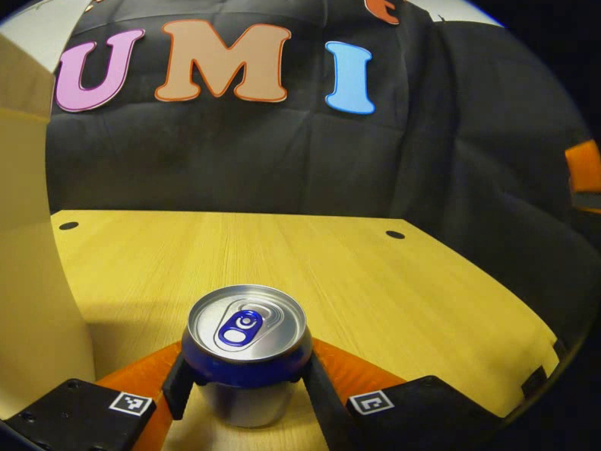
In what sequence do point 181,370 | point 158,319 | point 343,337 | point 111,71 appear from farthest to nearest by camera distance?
point 111,71
point 343,337
point 158,319
point 181,370

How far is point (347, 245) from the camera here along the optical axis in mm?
555

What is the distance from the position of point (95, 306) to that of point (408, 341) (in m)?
0.426

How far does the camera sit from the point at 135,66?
1.218ft

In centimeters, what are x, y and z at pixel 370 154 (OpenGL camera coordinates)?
(21.1, 23.2, -65.5)

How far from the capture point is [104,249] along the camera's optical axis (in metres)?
0.339

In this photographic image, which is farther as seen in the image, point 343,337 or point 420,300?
point 420,300

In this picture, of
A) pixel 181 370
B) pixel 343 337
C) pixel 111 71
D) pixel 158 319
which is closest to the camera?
pixel 181 370

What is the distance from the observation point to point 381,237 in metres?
0.633

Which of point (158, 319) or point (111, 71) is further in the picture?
point (111, 71)

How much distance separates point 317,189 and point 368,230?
193 mm

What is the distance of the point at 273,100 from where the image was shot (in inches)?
20.84

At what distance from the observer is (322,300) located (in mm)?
352

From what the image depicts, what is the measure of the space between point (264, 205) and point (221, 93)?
0.354 metres

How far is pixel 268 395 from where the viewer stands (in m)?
0.088

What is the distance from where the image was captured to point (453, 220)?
28.07 inches

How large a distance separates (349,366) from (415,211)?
770 mm

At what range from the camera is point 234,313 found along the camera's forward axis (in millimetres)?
104

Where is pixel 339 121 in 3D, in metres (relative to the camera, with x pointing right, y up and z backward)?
(0.119, 0.319, -0.600)

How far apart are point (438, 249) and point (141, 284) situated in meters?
0.715

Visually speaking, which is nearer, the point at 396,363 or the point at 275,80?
the point at 396,363

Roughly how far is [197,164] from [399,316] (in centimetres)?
57.1

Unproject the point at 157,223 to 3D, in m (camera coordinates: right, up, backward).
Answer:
(-0.329, 0.006, -0.487)
